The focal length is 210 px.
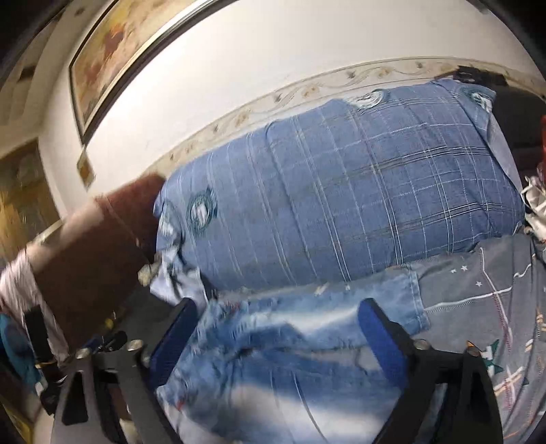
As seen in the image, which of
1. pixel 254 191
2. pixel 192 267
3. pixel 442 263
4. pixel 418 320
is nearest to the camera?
pixel 418 320

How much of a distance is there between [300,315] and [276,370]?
151 mm

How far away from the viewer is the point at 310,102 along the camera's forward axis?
0.643 m

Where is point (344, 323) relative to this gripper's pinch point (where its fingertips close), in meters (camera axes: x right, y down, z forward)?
(0.140, 0.131, 0.260)

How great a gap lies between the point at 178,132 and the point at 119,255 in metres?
0.627

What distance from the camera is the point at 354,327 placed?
0.369 metres

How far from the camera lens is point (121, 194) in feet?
2.329

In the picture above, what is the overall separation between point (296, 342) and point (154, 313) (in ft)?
1.498

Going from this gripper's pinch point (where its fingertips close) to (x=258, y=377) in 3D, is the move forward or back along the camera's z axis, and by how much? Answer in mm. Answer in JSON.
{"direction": "forward", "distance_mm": 217}

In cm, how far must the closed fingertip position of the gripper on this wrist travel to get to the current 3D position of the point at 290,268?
46.3

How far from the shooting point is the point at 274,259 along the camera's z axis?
596mm

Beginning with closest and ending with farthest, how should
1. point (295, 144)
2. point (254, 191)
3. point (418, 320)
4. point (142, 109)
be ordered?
point (418, 320) → point (295, 144) → point (254, 191) → point (142, 109)

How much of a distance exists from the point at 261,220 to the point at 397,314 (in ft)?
1.377

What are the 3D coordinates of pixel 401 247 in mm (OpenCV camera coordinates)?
(318, 17, 462)

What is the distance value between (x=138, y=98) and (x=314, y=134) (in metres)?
1.061

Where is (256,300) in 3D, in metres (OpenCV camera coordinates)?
(-0.054, 0.174, 0.602)

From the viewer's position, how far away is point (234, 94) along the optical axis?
27.90 inches

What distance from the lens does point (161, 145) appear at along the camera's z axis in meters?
0.902

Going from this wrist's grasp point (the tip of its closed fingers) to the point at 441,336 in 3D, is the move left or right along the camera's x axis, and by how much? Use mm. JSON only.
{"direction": "right", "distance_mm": 289}

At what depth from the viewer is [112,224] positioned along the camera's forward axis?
65.4 centimetres

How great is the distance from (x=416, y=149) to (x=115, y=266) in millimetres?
1036

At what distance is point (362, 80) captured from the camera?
546mm

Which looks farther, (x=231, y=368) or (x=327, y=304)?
(x=327, y=304)

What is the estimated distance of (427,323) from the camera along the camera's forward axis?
291 mm

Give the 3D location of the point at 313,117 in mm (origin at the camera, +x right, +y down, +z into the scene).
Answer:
(106, -338, 502)

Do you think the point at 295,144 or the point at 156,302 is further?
the point at 156,302

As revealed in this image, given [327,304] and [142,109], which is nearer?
[327,304]
